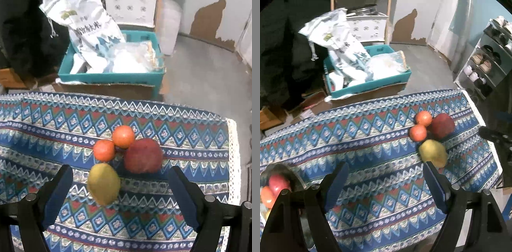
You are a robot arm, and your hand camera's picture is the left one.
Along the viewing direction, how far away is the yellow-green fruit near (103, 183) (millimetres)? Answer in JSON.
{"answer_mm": 233}
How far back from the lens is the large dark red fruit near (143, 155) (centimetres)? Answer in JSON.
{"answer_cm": 24.8}
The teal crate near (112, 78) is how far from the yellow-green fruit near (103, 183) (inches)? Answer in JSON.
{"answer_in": 13.1}
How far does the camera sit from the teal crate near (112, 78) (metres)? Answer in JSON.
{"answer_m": 0.455}
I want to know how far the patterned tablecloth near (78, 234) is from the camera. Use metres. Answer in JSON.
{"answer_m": 0.226}
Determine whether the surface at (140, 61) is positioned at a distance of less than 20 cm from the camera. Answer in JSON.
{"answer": false}
